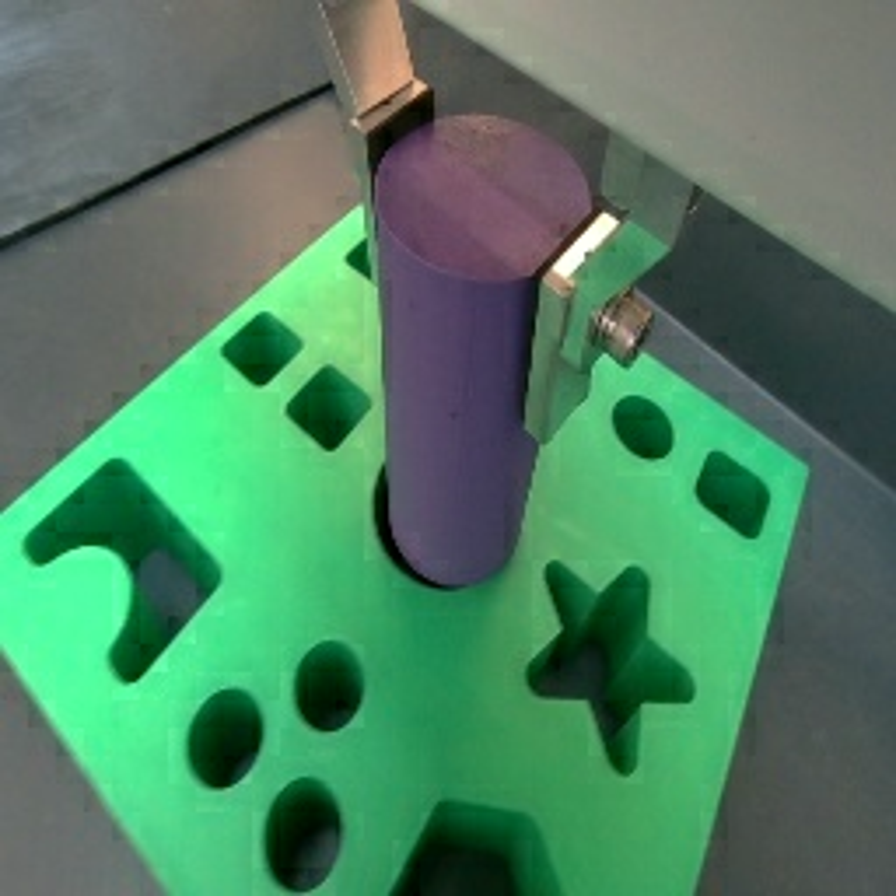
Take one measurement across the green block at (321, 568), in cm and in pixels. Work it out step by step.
True size ≈ 25.2 cm
Edge pixels: (32, 487), (746, 688)
Size in pixels = sqrt((746 - 32)^2 + (688 - 487)^2) = 742 px
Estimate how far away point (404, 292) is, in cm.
12.0
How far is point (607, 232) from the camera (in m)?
0.111
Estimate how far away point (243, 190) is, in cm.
36.8
